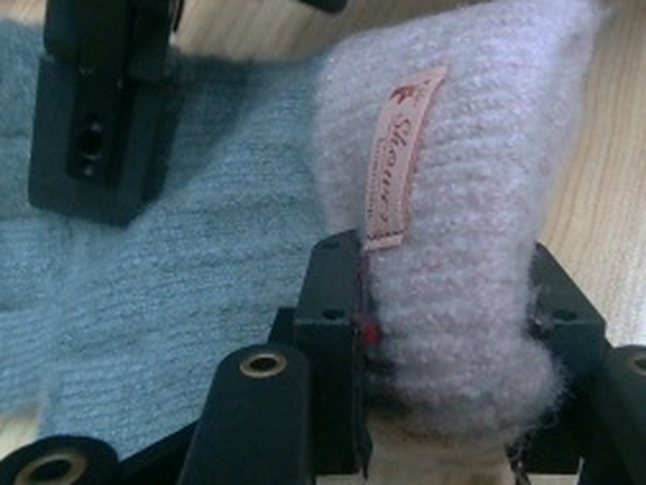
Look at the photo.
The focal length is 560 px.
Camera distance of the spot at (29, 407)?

about 13.1 cm

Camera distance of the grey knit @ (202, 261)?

about 13.3 cm

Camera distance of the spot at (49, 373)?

about 12.8 cm

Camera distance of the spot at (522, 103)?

about 8.3 cm

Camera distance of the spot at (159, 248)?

about 13.6 cm

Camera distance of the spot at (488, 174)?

about 8.2 cm

